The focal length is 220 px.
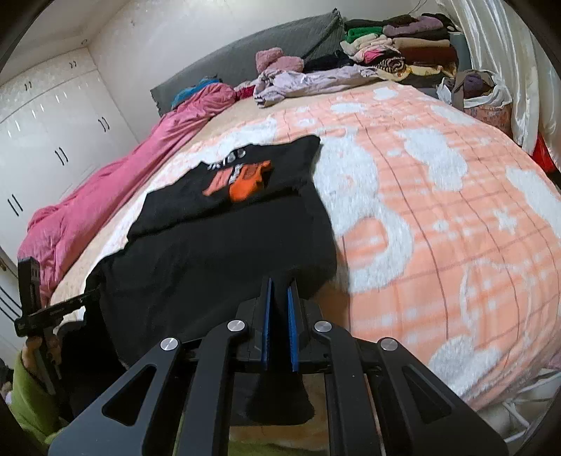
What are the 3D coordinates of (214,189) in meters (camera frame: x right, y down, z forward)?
(-0.111, -0.071, 0.356)

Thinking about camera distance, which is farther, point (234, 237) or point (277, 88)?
point (277, 88)

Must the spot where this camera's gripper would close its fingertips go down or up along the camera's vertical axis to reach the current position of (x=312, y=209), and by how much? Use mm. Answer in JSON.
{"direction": "up", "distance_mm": 59}

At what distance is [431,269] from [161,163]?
1.046 m

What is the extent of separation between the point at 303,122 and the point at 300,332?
529 mm

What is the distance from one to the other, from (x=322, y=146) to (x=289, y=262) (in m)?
0.245

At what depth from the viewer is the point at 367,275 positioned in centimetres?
16.7

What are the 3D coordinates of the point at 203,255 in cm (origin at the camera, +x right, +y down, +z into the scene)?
(-9.1, 3.0, 24.8)

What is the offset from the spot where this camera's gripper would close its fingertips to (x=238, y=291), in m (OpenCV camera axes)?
(-0.039, 0.021, 0.066)

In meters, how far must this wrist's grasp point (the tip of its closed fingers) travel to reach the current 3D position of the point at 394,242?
0.116

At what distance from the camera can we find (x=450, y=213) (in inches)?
6.64

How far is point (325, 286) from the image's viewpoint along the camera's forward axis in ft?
0.583

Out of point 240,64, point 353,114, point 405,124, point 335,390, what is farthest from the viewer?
point 240,64

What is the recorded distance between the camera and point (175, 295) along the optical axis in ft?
0.741

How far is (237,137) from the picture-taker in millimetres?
595

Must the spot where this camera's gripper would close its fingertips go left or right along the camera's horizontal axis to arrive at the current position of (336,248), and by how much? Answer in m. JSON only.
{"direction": "right", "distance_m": 0.053}

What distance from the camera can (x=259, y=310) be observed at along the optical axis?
0.089m

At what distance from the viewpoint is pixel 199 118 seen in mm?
1178

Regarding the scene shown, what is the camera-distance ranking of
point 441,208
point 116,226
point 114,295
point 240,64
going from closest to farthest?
point 441,208
point 114,295
point 116,226
point 240,64

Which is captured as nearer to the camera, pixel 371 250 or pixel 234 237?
pixel 371 250

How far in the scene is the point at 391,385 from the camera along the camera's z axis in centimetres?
4.4

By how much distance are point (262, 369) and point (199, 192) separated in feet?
1.153

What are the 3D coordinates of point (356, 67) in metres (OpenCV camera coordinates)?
(0.461, -0.966, 0.945)

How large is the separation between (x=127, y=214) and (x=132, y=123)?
8.818ft

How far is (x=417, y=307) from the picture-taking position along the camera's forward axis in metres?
0.130

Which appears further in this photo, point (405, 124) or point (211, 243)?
point (405, 124)

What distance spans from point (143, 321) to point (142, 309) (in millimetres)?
20
